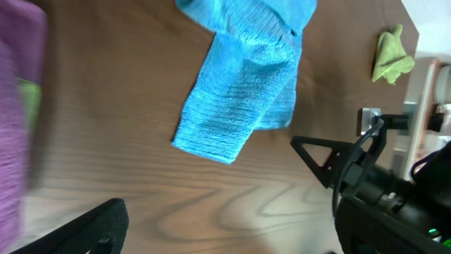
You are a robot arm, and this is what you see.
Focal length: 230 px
Which way must the purple cloth at (13, 130) move to reach the blue cloth at (240, 101), left or right? right
moving the gripper 0.02 meters forward: do the fingertips end up past the purple cloth at (13, 130)? no
Considering only down and up in the image, which one backs the gripper off from the purple cloth at (13, 130)? down
Is 0.46 meters of forward travel too little to carry the fingertips to the point where they line up with the blue cloth at (240, 101)? no
